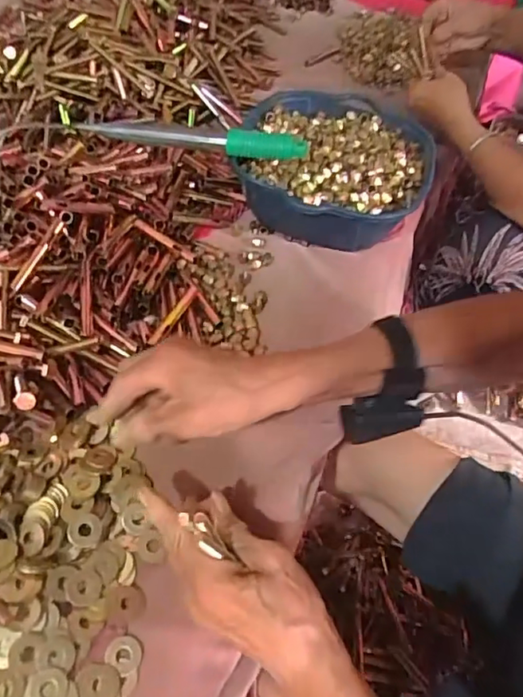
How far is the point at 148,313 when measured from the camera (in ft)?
1.87

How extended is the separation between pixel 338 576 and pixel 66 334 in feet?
1.68

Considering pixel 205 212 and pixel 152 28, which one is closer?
pixel 205 212

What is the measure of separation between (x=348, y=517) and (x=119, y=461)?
0.52 m

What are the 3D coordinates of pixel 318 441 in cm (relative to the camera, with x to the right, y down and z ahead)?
(5.0, 8.2, 48.9)

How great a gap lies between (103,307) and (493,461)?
2.478 ft

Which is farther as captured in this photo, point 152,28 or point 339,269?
point 152,28

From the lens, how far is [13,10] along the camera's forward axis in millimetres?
1001

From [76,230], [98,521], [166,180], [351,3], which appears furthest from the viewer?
[351,3]

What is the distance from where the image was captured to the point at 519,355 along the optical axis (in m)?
0.44

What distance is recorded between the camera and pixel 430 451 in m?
0.60

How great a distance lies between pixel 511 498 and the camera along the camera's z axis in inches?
22.09

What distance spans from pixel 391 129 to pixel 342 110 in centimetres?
7.2

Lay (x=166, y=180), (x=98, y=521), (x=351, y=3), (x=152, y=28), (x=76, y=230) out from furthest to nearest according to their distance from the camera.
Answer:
(x=351, y=3)
(x=152, y=28)
(x=166, y=180)
(x=76, y=230)
(x=98, y=521)

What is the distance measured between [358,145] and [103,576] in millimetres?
522

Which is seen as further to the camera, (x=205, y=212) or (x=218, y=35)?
(x=218, y=35)

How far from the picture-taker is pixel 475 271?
0.65m

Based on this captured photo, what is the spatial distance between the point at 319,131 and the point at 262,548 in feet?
1.57

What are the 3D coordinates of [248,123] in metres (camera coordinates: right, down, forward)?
(-0.016, -0.277, 0.684)

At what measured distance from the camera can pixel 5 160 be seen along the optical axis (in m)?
0.61

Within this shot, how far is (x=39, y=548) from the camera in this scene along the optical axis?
414 millimetres

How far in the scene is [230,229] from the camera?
0.66m

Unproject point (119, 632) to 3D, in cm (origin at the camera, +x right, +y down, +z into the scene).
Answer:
(-10.1, 20.2, 39.6)
